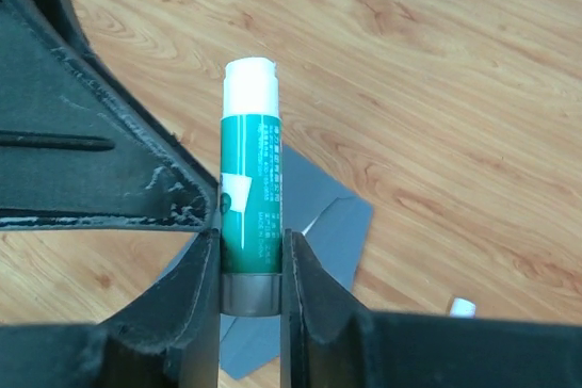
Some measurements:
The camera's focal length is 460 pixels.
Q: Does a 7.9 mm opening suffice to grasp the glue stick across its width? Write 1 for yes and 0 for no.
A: 0
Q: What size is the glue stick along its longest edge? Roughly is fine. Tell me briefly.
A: Around 66 mm long.
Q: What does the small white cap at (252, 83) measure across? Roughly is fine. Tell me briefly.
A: Something like 17 mm.
